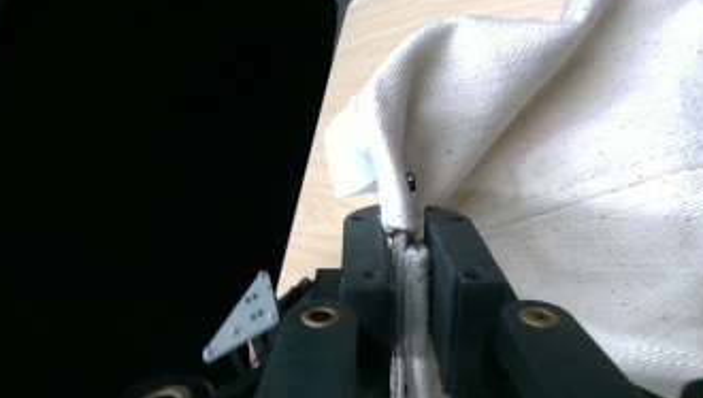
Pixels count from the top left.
The distance between the lens and the surface at (7, 320) is 956mm.
The surface at (518, 209) sits 167mm from the camera.
From the lens, the surface at (33, 343) is about 983mm away.
